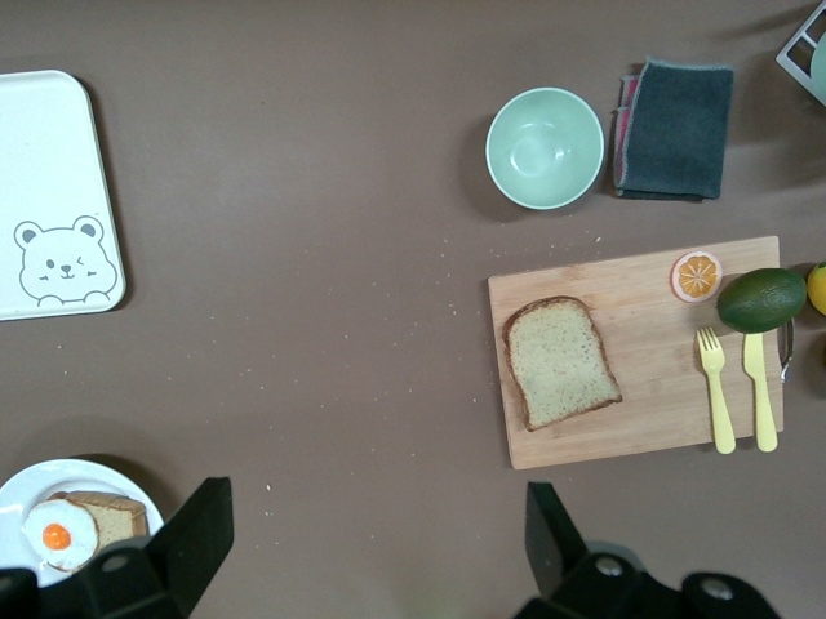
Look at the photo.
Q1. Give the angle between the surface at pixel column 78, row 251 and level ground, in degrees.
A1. 1 degree

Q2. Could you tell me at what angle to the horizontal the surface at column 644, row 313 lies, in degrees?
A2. 1 degree

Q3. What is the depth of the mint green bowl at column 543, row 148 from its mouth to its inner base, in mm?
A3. 40 mm

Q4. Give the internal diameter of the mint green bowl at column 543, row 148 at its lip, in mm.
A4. 109 mm

